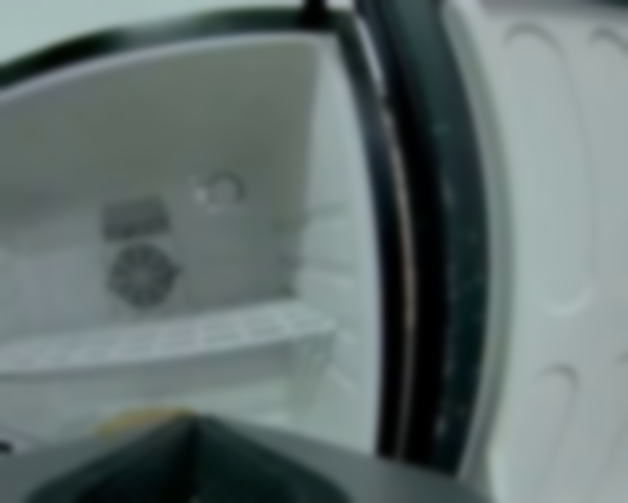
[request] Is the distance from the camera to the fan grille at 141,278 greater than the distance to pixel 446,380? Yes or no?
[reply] Yes.
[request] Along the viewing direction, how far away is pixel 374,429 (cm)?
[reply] 20.1 cm.
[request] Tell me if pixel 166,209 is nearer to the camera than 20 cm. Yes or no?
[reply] No.
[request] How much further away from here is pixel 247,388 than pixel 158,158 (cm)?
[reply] 9.3 cm.
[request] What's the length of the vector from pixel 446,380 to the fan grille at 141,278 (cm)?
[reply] 33.3 cm.
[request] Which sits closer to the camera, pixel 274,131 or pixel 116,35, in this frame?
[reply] Pixel 116,35.
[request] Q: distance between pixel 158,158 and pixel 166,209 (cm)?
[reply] 7.1 cm.
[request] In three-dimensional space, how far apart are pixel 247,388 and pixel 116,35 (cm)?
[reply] 42.0 cm.
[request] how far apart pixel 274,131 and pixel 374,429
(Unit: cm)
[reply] 27.0 cm.
